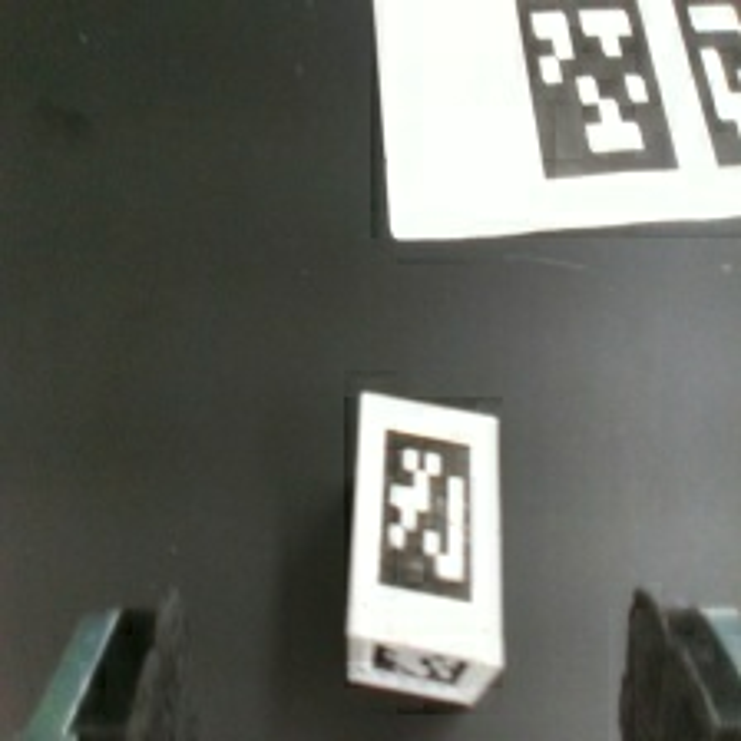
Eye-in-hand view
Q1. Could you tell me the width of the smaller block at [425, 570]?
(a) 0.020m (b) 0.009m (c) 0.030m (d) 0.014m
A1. c

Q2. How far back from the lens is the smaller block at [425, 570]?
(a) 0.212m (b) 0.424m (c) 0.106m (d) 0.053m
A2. c

